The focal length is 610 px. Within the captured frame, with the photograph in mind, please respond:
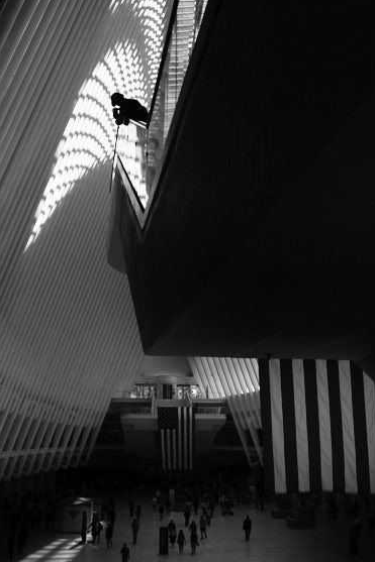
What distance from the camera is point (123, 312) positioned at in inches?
1338

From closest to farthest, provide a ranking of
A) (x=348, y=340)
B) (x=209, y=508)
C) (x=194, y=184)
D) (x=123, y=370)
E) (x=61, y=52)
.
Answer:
(x=194, y=184)
(x=348, y=340)
(x=61, y=52)
(x=209, y=508)
(x=123, y=370)

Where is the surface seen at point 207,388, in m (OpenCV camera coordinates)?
(1.57, 8.44, 47.26)

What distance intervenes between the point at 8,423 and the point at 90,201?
9121mm

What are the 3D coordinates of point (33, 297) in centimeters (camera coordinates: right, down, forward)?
(-521, 55, 2048)

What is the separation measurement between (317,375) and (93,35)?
32.4 ft

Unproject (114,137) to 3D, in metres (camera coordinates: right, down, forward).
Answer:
(-3.12, -6.14, 25.94)

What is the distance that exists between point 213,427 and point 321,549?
24.8 m

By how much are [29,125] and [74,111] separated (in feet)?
15.3

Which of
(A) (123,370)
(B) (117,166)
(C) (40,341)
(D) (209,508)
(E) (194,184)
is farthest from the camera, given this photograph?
(A) (123,370)

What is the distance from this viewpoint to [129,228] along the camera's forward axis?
13.7m

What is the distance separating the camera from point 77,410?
106 feet

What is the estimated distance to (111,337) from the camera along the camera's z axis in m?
33.9

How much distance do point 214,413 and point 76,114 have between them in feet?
105

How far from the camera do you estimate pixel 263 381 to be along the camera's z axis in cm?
1203

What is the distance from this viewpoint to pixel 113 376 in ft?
119

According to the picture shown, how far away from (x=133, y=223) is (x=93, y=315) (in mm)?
17415

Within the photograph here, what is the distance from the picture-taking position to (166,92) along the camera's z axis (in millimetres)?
8736

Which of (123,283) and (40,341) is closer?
(40,341)

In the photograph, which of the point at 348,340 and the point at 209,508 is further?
the point at 209,508

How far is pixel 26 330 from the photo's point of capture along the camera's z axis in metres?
21.3

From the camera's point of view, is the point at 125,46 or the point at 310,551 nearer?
the point at 310,551

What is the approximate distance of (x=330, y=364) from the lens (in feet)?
41.6
